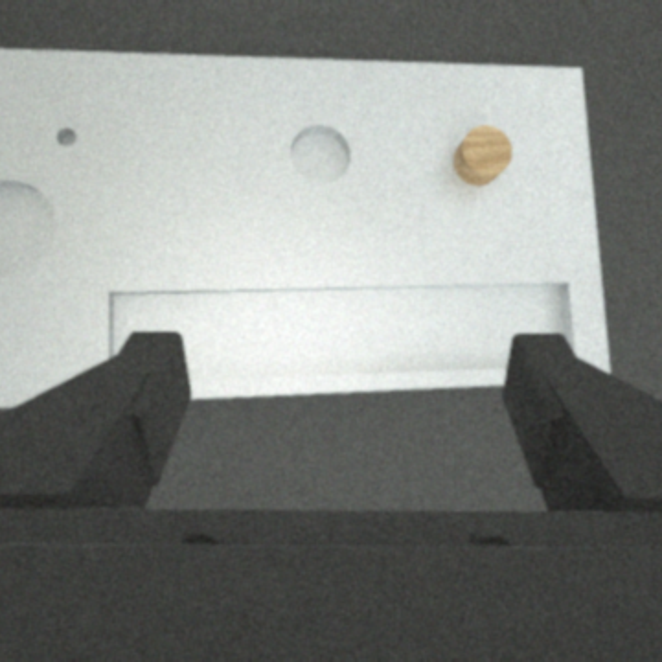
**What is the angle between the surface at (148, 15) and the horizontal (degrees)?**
0

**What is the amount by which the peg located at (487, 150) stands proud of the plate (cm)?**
1.0

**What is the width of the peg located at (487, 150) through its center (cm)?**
1.6

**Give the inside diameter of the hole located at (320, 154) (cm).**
2.0

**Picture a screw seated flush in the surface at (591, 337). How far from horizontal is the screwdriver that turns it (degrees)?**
90

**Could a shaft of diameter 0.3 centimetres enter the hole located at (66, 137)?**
yes

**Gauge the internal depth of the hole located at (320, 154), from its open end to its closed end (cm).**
0.6

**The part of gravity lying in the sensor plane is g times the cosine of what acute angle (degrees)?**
81

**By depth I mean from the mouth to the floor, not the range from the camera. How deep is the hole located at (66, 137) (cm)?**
0.5

